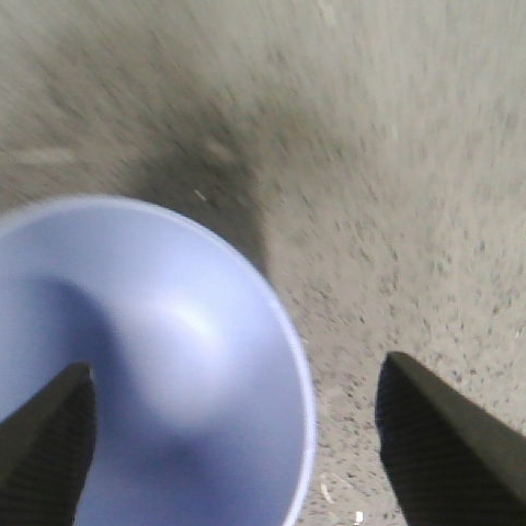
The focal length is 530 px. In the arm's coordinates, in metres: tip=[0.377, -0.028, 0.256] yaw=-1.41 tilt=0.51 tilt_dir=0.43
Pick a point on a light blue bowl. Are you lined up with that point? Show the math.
Light blue bowl: pixel (119, 285)
Spot straight below the gripper: (272, 366)
Error right in the image ≈ -0.071 m
Error up in the image ≈ 0.034 m
Image right, in the arm's axes = (cos(yaw), sin(yaw)) = (cos(-1.41), sin(-1.41)) = (0.160, -0.987)
Image up, in the arm's axes = (-sin(yaw), cos(yaw)) = (0.987, 0.160)
Move = error right × image right + error up × image up = -0.071 × (0.160, -0.987) + 0.034 × (0.987, 0.160) = (0.022, 0.076) m
Goal = tip + move = (0.377, -0.028) + (0.022, 0.076) = (0.399, 0.048) m
Distance to move = √(0.022² + 0.076²) = 0.079 m
Lined up (within 0.02 m)? 0.079 ≥ 0.02, so no
